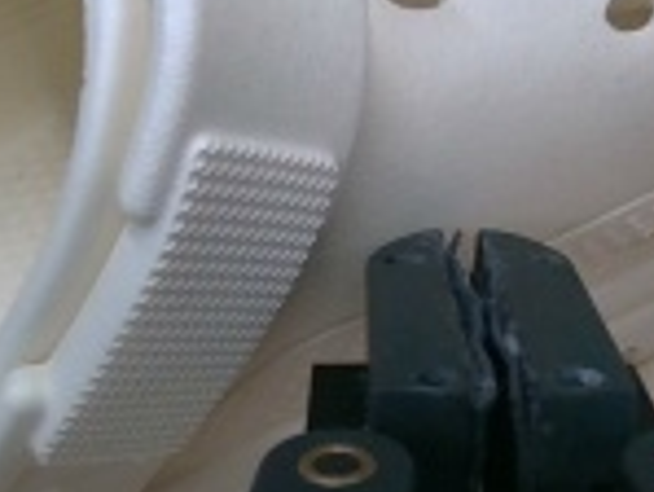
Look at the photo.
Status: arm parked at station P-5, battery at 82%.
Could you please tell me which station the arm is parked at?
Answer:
Station P-5
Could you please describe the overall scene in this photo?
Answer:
A white item with a smooth surface, round holes and a curved band with a ridged patch fills much of the view, and it looks like a clog seen up close. A dark gripper with two jaws nearly closed reaches in from the bottom right. Part of a pale, wood-like surface shows around them.
please estimate depth for the point at <577, 397>
Give it in cm.
Answer:
7.4 centimeters.
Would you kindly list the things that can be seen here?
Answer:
A white clog with a textured strap, a dark two-jaw gripper and a pale, wood-like surface can be seen.
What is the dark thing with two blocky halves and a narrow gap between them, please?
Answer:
The gripper's jaws
